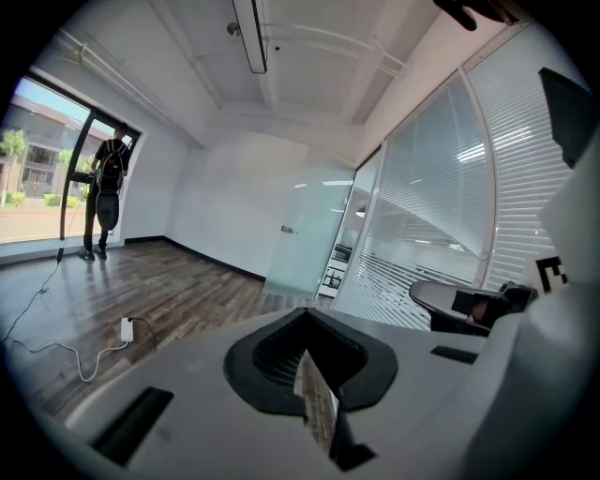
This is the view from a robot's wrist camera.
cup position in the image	No cup in this image
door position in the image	<307, 243>
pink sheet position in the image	No pink sheet in this image
